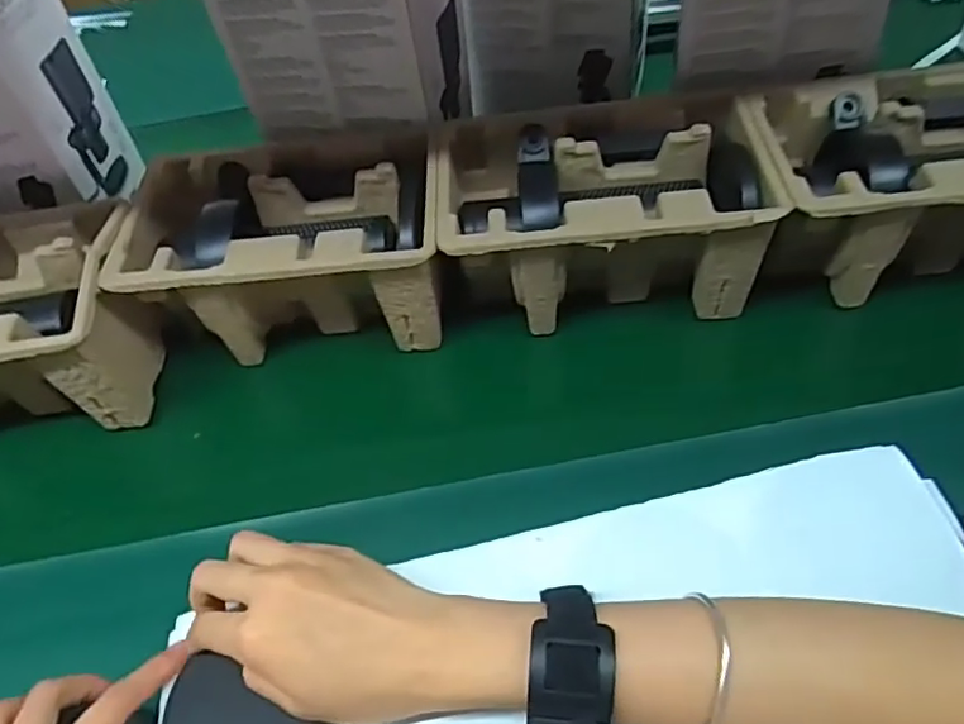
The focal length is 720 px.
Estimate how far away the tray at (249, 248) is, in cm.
54.5
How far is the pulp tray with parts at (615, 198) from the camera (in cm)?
53.0
